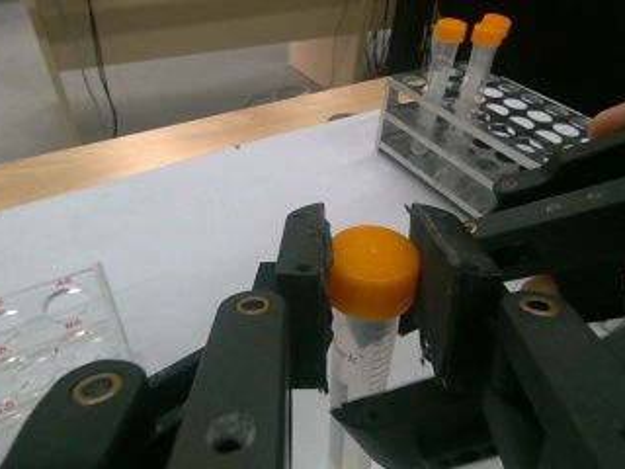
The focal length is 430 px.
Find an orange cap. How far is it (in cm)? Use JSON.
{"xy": [374, 270], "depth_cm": 9.2}
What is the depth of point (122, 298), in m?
0.26
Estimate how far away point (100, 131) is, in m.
1.57
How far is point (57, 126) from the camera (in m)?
1.71
